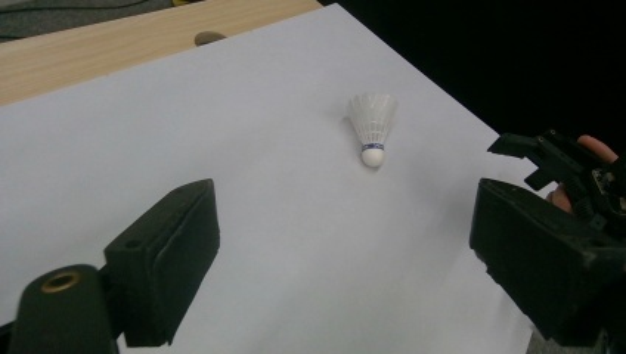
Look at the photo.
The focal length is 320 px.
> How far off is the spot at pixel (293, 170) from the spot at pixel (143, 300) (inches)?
11.2 inches
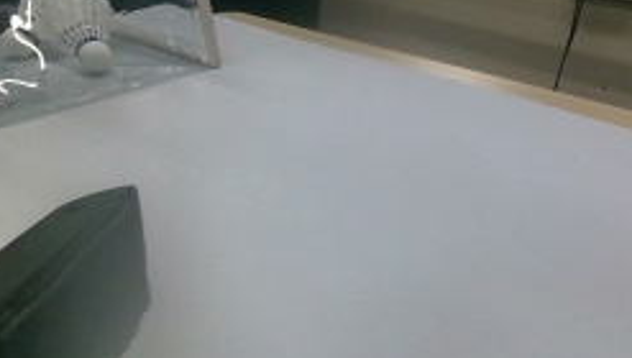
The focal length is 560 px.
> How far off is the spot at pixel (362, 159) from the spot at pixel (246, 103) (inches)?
4.7 inches
